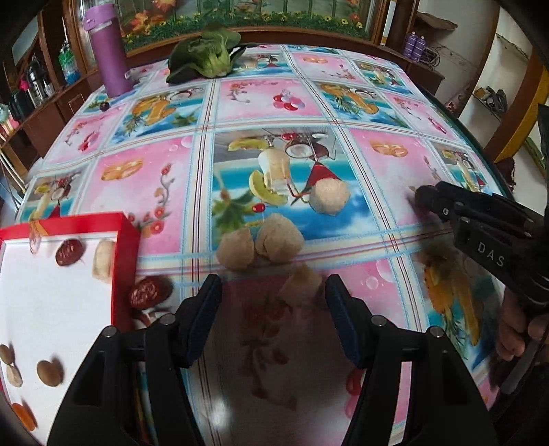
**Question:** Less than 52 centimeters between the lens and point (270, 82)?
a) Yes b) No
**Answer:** a

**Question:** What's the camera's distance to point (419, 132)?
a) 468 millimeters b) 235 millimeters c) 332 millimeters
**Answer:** b

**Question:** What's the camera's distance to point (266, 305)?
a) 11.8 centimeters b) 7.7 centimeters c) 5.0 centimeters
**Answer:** a

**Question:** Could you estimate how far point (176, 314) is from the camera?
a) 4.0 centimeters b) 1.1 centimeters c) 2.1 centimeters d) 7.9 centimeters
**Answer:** d

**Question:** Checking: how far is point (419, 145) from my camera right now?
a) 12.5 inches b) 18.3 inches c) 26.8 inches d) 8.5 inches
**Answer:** d

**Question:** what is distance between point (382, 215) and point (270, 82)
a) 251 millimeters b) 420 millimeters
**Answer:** a

